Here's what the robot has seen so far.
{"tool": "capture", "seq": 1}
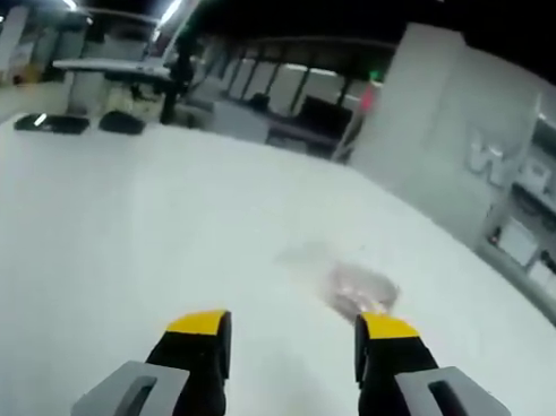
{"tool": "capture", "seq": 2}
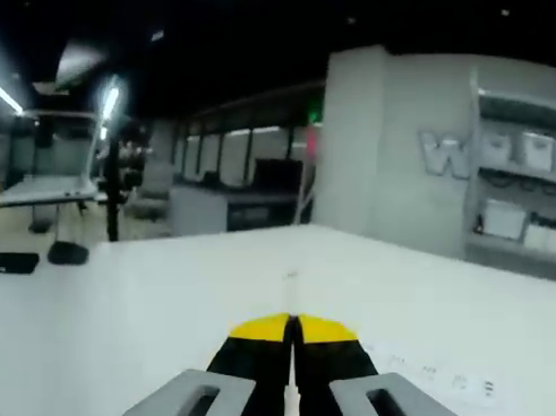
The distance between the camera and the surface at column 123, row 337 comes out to 207 mm.
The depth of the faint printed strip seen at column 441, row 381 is 164 mm.
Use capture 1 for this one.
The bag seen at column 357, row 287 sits 221 mm from the camera.
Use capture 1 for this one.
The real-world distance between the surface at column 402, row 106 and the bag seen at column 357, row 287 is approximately 2556 mm.
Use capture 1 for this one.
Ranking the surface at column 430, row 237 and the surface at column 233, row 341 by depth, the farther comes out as the surface at column 430, row 237.
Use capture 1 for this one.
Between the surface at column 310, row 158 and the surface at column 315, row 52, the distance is 3631 mm.
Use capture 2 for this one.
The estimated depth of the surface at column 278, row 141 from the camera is 3746 mm.
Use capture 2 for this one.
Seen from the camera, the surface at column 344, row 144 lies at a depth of 2474 mm.
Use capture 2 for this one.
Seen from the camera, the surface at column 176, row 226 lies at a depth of 2608 mm.
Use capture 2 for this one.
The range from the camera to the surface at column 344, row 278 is 471 mm.
